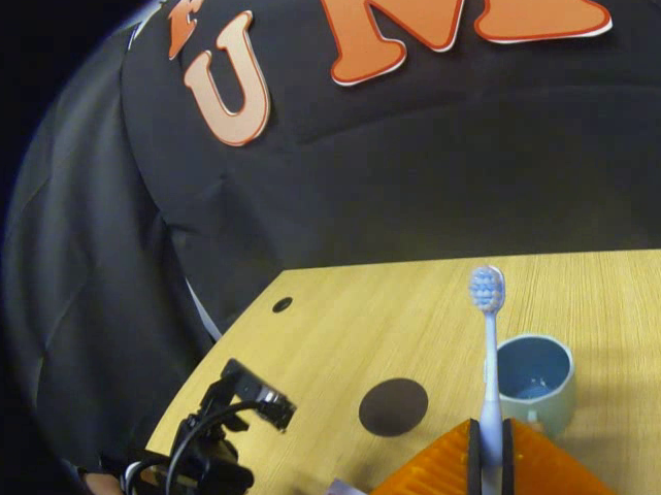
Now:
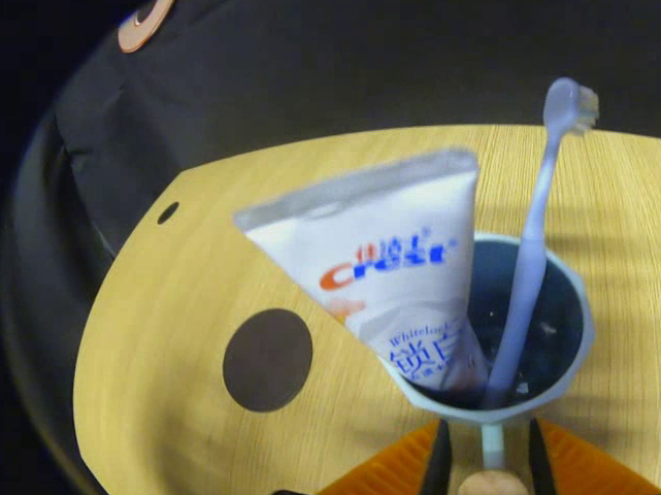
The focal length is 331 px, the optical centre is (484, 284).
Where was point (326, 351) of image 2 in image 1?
[437, 400]
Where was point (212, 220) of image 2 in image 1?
[333, 316]
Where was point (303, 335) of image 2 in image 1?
[421, 392]
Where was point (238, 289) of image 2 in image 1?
[367, 366]
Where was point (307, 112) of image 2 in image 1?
[405, 244]
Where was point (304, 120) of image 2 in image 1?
[402, 248]
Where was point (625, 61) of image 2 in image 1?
[617, 203]
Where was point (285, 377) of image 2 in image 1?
[407, 416]
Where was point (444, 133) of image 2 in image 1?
[505, 263]
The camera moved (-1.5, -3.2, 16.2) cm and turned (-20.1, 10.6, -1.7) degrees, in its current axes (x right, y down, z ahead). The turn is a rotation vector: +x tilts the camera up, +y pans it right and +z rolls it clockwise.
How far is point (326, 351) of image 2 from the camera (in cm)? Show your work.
Same point in image 1: (437, 400)
Lens distortion: too large to triangulate
Depth by eye ≈ 20.8 cm
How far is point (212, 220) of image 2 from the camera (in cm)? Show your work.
Same point in image 1: (333, 316)
Lens distortion: too large to triangulate
Depth by eye ≈ 31.4 cm
